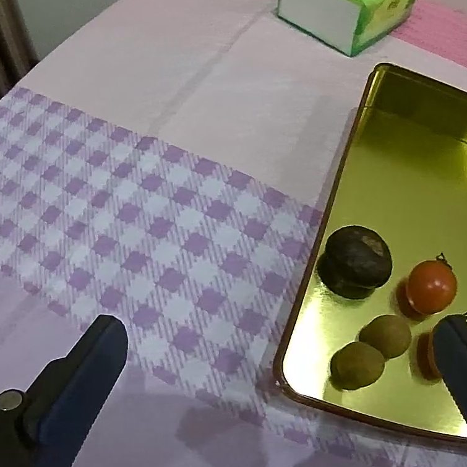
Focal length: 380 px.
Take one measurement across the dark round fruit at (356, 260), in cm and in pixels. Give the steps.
True span ~ 4.2 cm
Opposite edges: (343, 296), (369, 229)
Span in the image = sqrt((369 - 343)**2 + (296 - 229)**2) = 72 px
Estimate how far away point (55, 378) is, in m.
0.071
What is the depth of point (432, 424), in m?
0.179
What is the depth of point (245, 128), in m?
0.273
